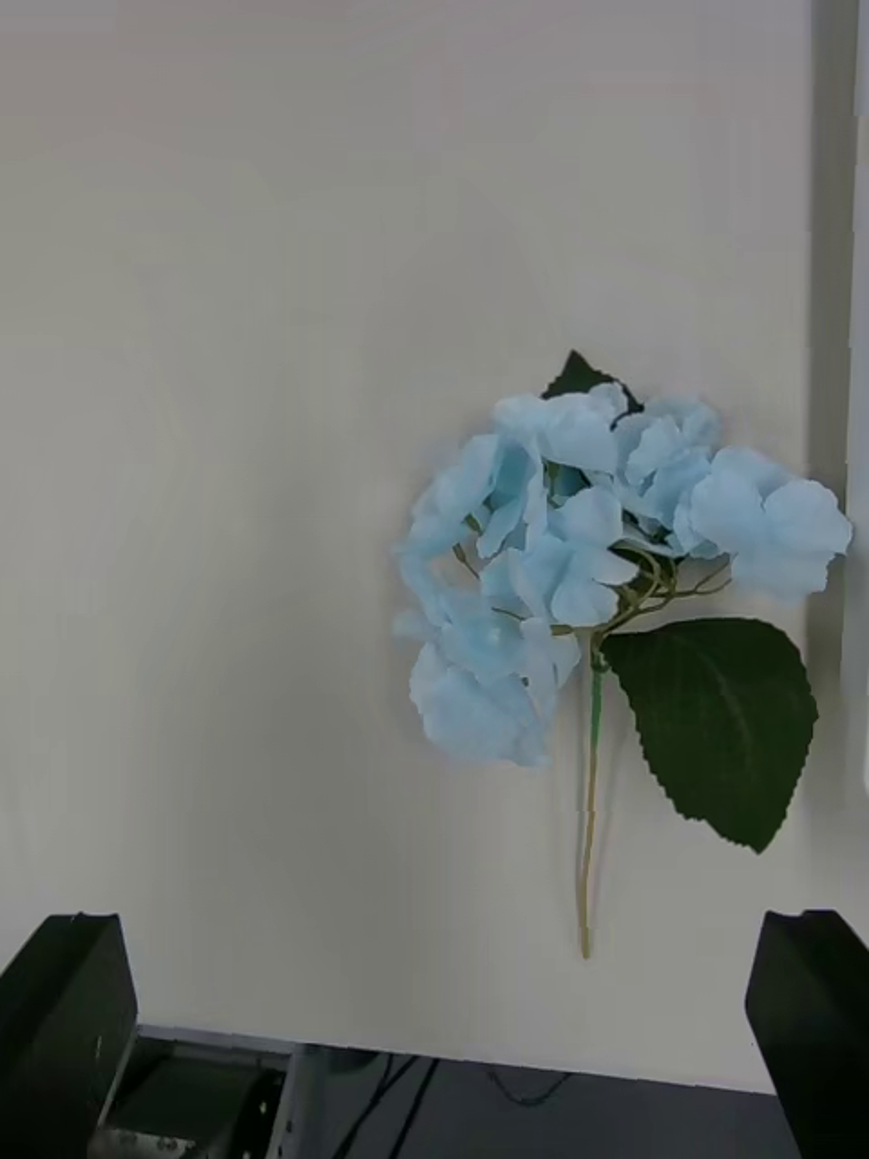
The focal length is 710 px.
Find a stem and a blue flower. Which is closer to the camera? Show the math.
Stem: pixel (589, 783), depth ≈ 34.7 cm
Blue flower: pixel (770, 529), depth ≈ 26.8 cm
Compare the depths: 26.8 < 34.7
Closer: blue flower
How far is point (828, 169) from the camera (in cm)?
26.9
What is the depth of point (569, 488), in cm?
26.9
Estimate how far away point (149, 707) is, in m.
0.391
